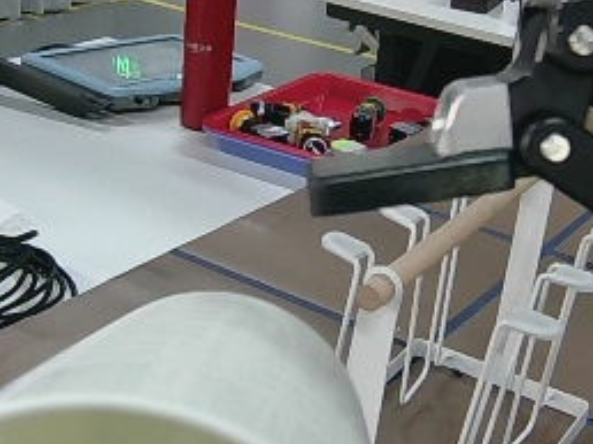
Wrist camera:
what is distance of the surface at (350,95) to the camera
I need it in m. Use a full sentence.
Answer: The z-distance from the camera to the surface at (350,95) is 1.51 m.
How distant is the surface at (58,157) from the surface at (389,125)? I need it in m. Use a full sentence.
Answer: The straight-line distance between the surface at (389,125) and the surface at (58,157) is 0.43 m.
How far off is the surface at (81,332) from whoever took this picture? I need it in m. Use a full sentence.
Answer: Seen from the camera, the surface at (81,332) lies at a depth of 0.77 m.
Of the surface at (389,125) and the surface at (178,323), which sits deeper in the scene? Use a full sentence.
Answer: Of the surface at (389,125) and the surface at (178,323), the one with the larger depth is the surface at (389,125).
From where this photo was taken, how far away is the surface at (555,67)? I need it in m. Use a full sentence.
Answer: The depth of the surface at (555,67) is 0.19 m.
